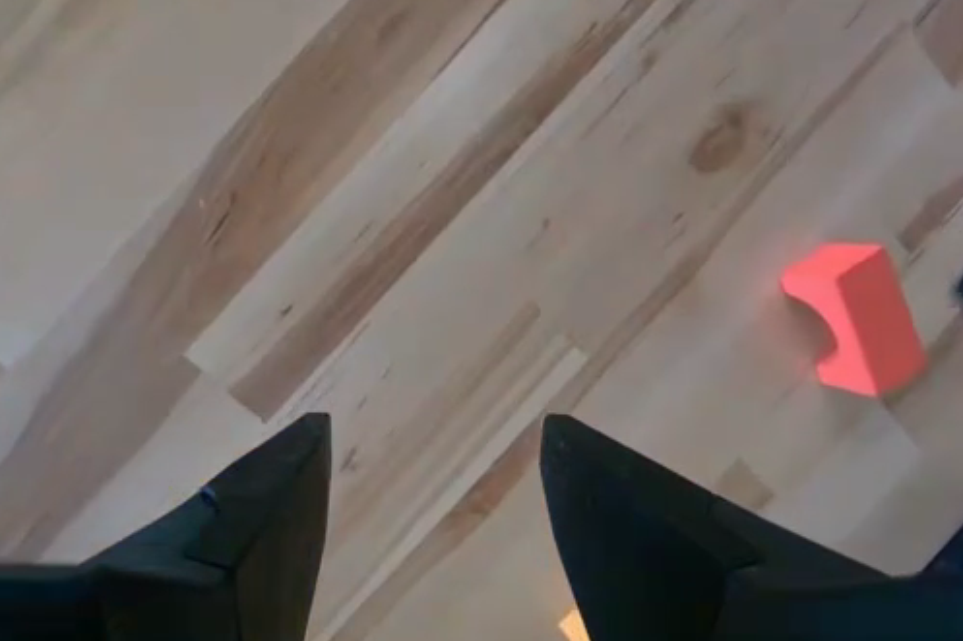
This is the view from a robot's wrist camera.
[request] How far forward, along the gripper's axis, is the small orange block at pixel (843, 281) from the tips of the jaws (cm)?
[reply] approximately 15.4cm
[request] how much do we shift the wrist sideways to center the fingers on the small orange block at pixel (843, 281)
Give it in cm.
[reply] right by 17.8cm
